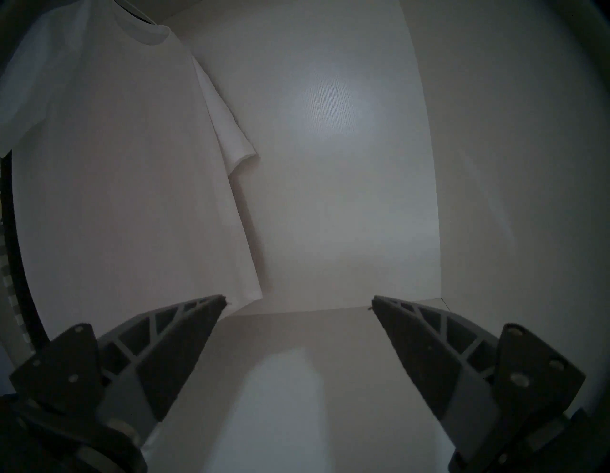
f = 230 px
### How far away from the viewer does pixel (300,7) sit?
about 46.1 centimetres

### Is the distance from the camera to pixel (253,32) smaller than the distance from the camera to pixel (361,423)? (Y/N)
N

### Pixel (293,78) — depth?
about 51.4 centimetres

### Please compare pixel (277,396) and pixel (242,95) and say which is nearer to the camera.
pixel (277,396)

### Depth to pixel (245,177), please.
about 60.1 centimetres

